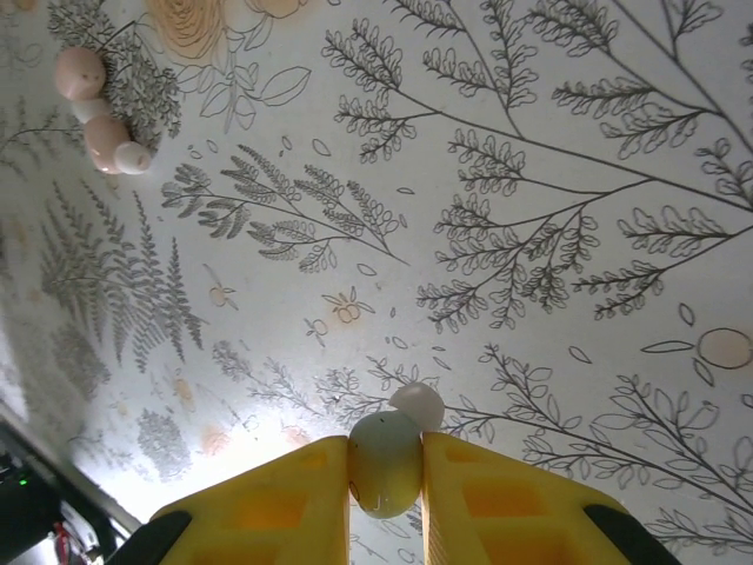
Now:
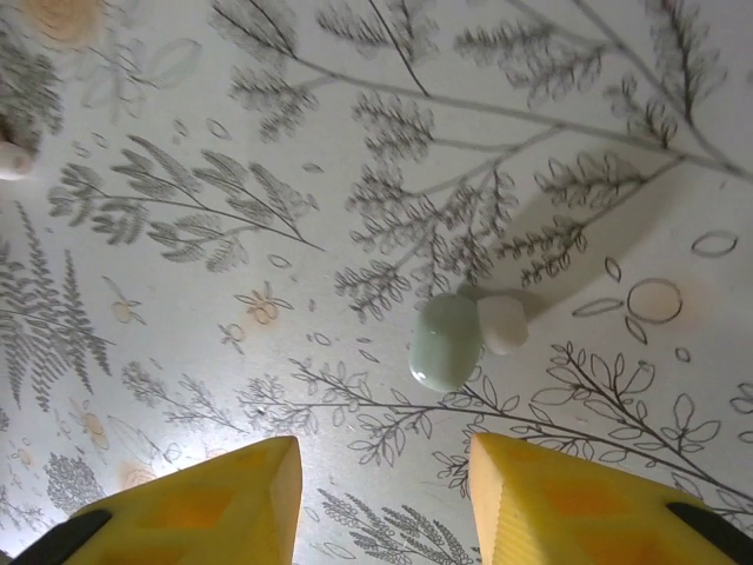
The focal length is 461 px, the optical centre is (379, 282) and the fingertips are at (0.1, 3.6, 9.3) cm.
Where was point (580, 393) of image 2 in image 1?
[641, 422]
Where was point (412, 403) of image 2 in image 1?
[478, 410]
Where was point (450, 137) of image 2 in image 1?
[539, 177]
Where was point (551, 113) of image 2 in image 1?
[640, 166]
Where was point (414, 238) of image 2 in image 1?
[496, 264]
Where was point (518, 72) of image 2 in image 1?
[612, 125]
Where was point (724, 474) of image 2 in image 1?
out of view
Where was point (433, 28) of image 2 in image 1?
[533, 78]
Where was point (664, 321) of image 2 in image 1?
[732, 368]
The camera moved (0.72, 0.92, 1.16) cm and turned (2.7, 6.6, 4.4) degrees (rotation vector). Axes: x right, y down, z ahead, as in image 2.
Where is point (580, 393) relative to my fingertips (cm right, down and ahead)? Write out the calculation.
In image 1: (641, 422)
Lens distortion: small
Without the rotation = (641, 422) rotated by (-2.7, -6.6, -4.4) degrees = (588, 420)
Shift in y = 420 - 393 = 27 px
Pixels from centre = 420 - 282 = 138 px
Depth = (focal length × move down - pixels from centre × move ahead) / shift = (461 × 0.92 - 138 × 1.16) / 27 = (424.12 - 160.08) / 27 = 264.04 / 27 = 9.8 cm
Right of the camera = (x - centre x) × depth / focal length = (580 - 379) × 9.8 / 461 = 4.3 cm
Down from the camera = (y - centre y) × depth / focal length = (393 - 282) × 9.8 / 461 = 2.4 cm
From the fingertips = (right, down, depth) - fingertips = (4.3, 2.4, 9.8) - (0.1, 3.6, 9.3) = (4.2, -1.2, 0.5) cm
If I closed now, would that point be between the fingertips? maybe
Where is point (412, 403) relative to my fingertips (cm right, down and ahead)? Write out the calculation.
In image 1: (478, 410)
Lens distortion: small
Without the rotation = (478, 410) rotated by (-2.7, -6.6, -4.4) degrees = (435, 425)
Shift in x = 435 - 412 = 23 px
Pixels from centre = 435 - 379 = 56 px
Depth = (focal length × move right - pixels from centre × move ahead) / shift = (461 × 0.72 - 56 × 1.16) / 23 = (331.92 - 64.96) / 23 = 266.96 / 23 = 11.6 cm
Right of the camera = (x - centre x) × depth / focal length = (412 - 379) × 11.6 / 461 = 0.8 cm
Down from the camera = (y - centre y) × depth / focal length = (403 - 282) × 11.6 / 461 = 3.0 cm
From the fingertips = (right, down, depth) - fingertips = (0.8, 3.0, 11.6) - (0.1, 3.6, 9.3) = (0.7, -0.6, 2.3) cm
If I closed now, would that point be between the fingertips? no
